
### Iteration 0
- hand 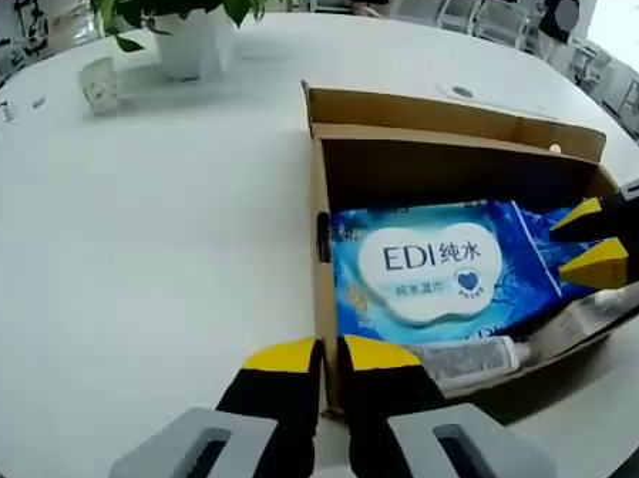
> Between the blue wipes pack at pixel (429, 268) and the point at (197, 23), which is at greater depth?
The point at (197, 23).
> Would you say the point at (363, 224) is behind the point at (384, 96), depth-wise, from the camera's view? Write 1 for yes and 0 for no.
0
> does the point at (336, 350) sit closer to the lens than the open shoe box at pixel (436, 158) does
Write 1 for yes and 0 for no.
1
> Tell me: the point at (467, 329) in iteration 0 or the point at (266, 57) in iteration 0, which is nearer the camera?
The point at (467, 329) in iteration 0.

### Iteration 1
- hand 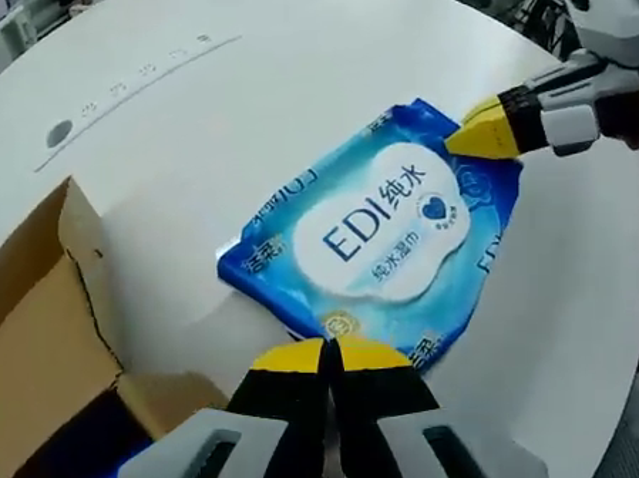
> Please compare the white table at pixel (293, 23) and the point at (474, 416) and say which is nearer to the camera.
The point at (474, 416).
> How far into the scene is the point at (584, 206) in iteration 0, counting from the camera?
15.6 centimeters.

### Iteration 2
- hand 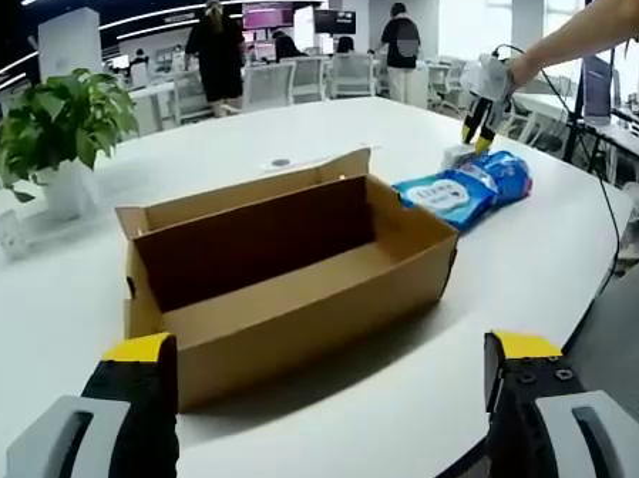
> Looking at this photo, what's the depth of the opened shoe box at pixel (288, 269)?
35.9 centimeters.
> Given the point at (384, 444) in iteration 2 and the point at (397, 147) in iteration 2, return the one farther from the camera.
The point at (397, 147) in iteration 2.
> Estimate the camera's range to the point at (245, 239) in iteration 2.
32.5 centimeters.
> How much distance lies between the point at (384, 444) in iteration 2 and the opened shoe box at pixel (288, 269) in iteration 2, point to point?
22.7 centimeters.
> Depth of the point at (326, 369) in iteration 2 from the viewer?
25.2 centimeters.
